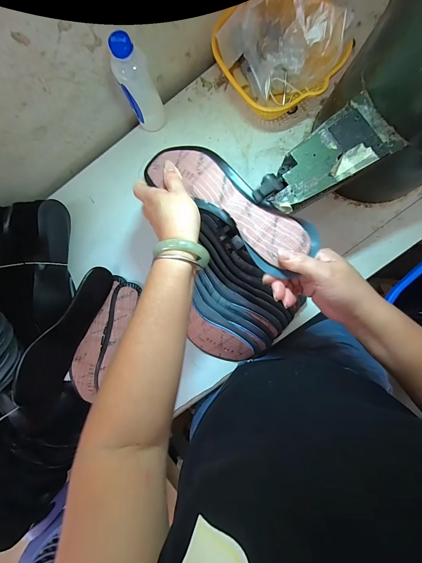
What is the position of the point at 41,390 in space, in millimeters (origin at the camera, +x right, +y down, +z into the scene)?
(-293, 189, 459)

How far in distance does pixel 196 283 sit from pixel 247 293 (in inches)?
3.77

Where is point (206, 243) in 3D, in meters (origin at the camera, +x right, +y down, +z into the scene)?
(-0.009, -0.069, 0.480)

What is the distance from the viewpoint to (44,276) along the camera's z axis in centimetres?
47.9

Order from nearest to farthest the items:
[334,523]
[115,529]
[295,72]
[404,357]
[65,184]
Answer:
1. [115,529]
2. [334,523]
3. [404,357]
4. [295,72]
5. [65,184]

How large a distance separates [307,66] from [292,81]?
0.031 metres

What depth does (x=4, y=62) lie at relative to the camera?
1.111 feet

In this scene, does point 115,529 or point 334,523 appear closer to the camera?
point 115,529

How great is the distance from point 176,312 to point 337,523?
0.252m

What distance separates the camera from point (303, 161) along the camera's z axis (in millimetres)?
337

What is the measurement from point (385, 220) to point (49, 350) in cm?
65.8

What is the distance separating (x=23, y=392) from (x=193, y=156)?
1.473ft

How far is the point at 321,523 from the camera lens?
0.252 meters

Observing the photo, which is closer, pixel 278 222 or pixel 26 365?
pixel 278 222

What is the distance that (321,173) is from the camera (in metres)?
0.336

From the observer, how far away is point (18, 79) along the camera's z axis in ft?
1.194

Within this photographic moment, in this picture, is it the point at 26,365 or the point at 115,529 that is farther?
the point at 26,365

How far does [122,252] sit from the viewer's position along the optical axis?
0.554m

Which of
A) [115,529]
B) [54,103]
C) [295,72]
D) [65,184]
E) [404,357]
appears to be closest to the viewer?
[115,529]

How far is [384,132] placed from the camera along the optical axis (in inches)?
12.90

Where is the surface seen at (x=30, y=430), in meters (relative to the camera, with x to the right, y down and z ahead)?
(-0.312, 0.258, 0.459)

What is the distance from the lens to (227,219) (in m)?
0.336

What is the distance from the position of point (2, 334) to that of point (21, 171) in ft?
0.973
